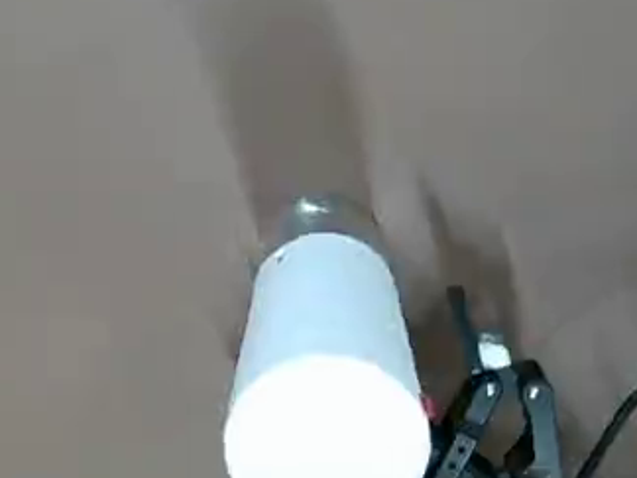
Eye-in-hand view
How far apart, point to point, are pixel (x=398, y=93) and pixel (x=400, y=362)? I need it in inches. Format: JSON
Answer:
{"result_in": 6.8}
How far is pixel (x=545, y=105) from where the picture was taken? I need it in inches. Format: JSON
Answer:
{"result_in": 14.3}
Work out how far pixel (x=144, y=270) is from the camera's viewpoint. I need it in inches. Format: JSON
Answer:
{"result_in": 15.4}
